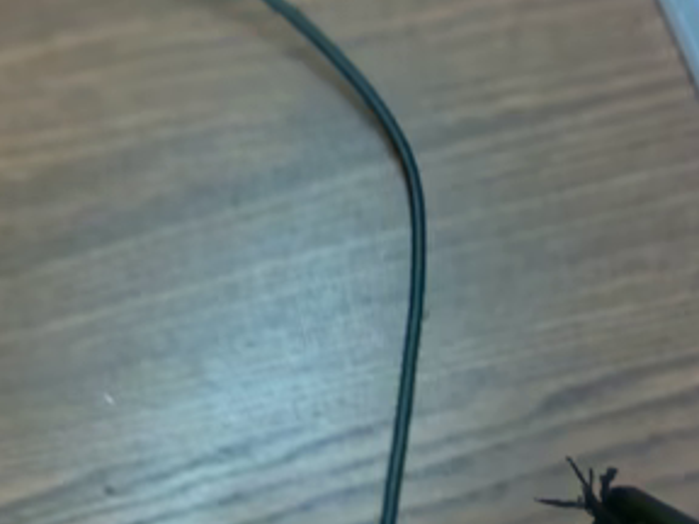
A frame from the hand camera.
**Question:** Say the depth of the spot at (498, 219). Report lengths in cm.
**Answer:** ~27.0 cm

**Question:** How far from the camera would you say the spot at (675, 345) is in cm?
**Answer:** ~26.0 cm

**Question:** Could you work out the distance between the spot at (515, 117) and the spot at (57, 57) in cm?
**Answer:** ~17.0 cm

**Question:** How far back from the lens is the spot at (282, 248) in cm?
**Answer:** ~26.8 cm

